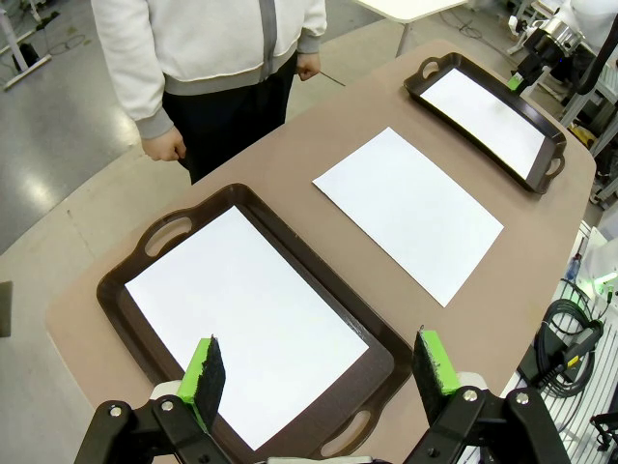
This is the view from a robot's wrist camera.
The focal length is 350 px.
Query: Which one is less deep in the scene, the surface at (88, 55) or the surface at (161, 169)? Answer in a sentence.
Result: Comparing the surface at (88, 55) with the surface at (161, 169), the nearer to the camera is the surface at (161, 169).
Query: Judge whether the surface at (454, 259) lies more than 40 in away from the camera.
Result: no
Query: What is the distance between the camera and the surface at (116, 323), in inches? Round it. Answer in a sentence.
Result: The surface at (116, 323) appears at a camera distance of 17 in.
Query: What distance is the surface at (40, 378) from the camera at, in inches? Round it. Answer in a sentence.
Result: By my estimate, the surface at (40, 378) is 44 in from the camera.
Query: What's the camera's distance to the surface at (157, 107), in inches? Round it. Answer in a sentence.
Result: The surface at (157, 107) is at a depth of 22 in.
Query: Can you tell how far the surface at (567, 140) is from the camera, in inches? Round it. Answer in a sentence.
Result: The surface at (567, 140) is at a depth of 29 in.
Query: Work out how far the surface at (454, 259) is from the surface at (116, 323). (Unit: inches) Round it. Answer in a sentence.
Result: Going straight from the surface at (454, 259) to the surface at (116, 323) covers 21 in.
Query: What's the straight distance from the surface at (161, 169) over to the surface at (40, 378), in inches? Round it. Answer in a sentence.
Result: Measured point to point, the surface at (161, 169) and the surface at (40, 378) are 46 in apart.
